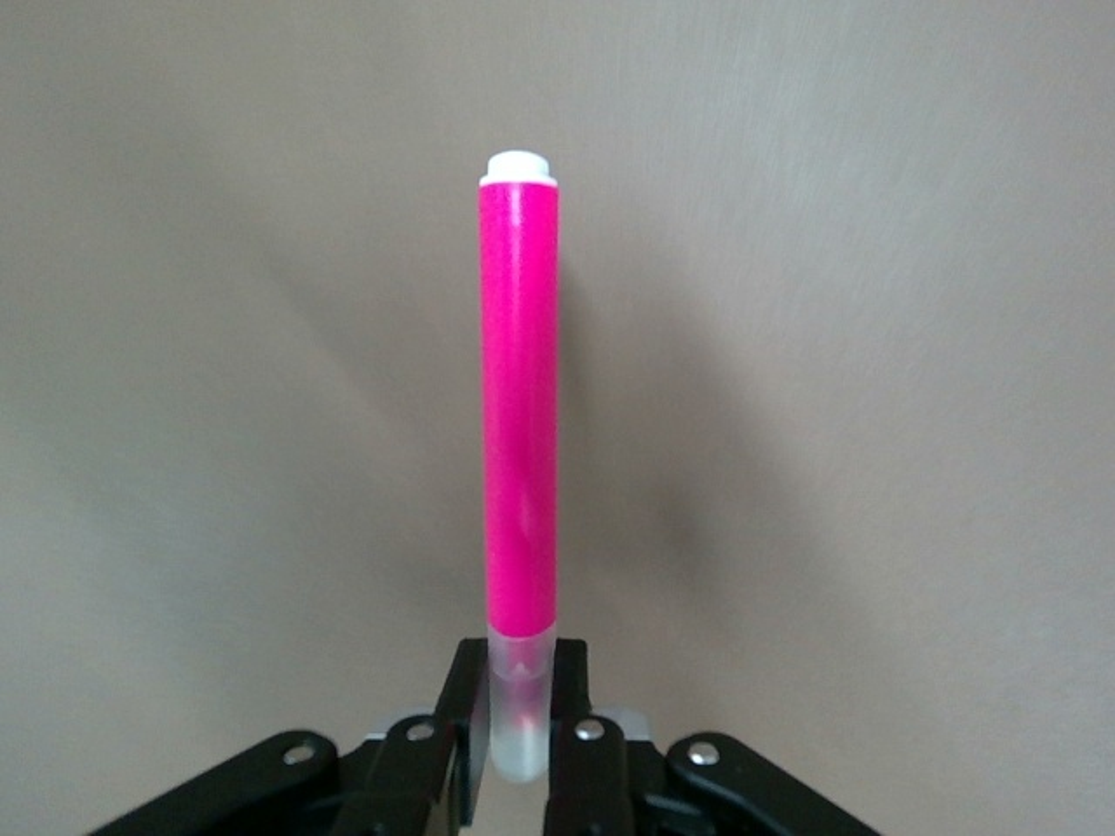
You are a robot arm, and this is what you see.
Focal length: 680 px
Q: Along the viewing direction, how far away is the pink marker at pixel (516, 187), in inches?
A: 5 inches
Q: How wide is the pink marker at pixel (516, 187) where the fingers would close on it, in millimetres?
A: 14 millimetres
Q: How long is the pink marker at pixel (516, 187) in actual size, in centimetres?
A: 13 centimetres
